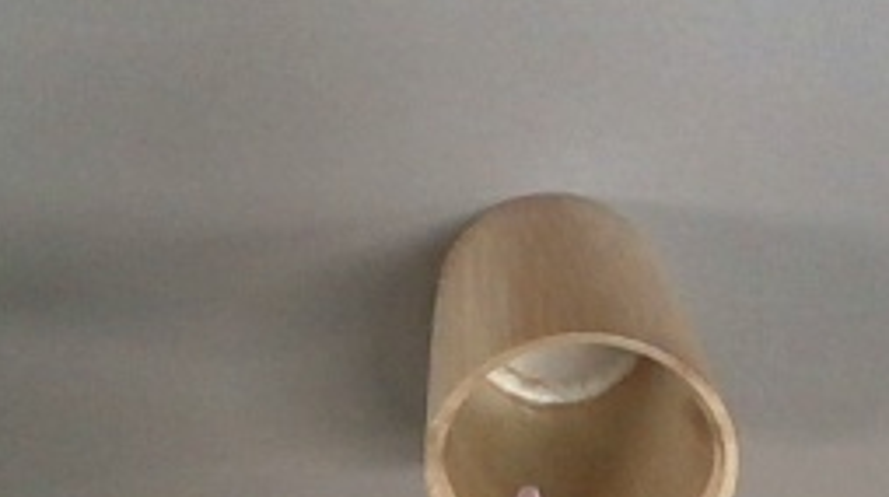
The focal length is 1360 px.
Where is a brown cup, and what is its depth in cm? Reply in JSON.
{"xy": [575, 390], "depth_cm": 46.8}
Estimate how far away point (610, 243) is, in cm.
42.0
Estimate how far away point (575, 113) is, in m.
0.450
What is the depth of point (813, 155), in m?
0.459
